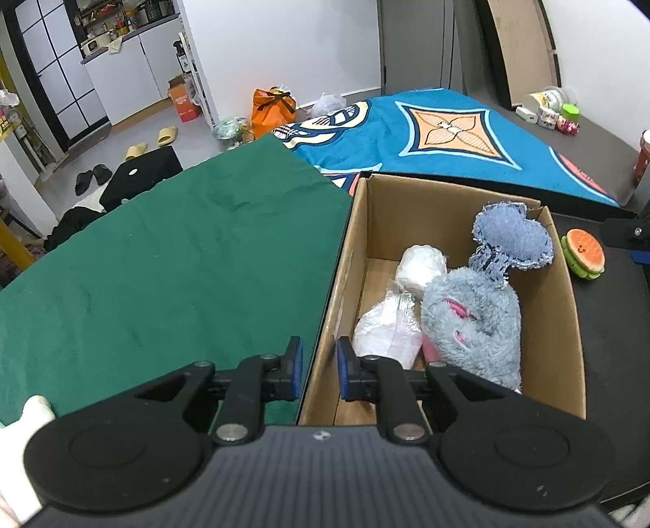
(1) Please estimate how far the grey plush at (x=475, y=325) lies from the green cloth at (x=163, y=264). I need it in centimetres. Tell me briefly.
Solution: Best guess: 34.0 centimeters.
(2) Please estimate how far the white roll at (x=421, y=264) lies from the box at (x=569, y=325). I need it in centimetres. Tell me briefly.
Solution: Best guess: 12.8 centimeters.
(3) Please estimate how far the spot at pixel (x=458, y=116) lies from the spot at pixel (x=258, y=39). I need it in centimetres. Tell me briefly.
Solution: Best guess: 105.2 centimeters.
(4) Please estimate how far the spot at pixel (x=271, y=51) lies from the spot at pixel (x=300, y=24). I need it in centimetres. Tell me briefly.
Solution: Best guess: 18.9 centimeters.
